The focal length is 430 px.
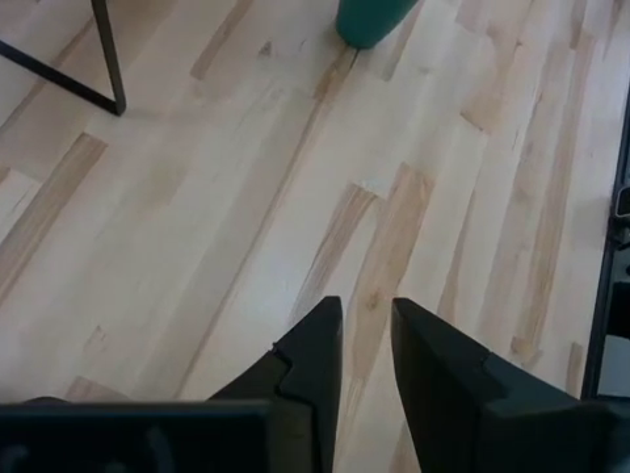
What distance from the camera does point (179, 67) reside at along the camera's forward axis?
391 millimetres

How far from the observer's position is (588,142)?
52.6 cm

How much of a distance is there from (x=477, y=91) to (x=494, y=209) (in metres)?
0.145

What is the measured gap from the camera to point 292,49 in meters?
0.431

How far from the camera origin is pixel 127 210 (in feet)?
1.139

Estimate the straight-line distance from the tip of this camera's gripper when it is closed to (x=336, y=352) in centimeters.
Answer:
3.2

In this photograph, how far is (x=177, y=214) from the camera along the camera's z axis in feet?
1.174

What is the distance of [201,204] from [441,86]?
30.0 centimetres

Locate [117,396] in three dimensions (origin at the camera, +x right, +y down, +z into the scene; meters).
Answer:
(-0.145, 0.117, 0.314)

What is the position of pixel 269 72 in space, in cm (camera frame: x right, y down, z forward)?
(-4.4, -15.9, 41.7)

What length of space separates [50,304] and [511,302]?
16.32 inches

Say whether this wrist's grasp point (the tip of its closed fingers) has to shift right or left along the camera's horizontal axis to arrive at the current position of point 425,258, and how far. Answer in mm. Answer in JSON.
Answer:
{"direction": "right", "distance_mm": 96}

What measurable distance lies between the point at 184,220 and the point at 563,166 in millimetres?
440

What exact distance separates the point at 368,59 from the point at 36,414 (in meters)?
0.474

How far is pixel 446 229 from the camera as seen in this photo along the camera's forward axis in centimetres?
43.1

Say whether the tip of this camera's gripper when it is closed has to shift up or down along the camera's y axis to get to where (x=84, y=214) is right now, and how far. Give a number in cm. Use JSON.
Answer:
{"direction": "up", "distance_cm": 3.7}

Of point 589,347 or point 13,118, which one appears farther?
point 589,347

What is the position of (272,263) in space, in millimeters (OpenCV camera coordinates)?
(-37, 23, 371)

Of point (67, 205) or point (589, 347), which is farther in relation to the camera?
point (589, 347)

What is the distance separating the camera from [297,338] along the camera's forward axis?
80mm

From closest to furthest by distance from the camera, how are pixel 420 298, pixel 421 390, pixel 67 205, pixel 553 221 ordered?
pixel 421 390, pixel 67 205, pixel 420 298, pixel 553 221

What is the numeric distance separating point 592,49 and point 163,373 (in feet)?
2.190

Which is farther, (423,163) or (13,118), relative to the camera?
(423,163)

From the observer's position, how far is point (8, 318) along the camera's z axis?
30.6cm

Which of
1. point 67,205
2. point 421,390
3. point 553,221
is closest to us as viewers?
point 421,390

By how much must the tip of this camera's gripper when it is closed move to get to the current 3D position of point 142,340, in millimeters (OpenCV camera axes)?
(-145, 60, 219)

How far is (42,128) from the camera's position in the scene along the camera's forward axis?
13.54 inches
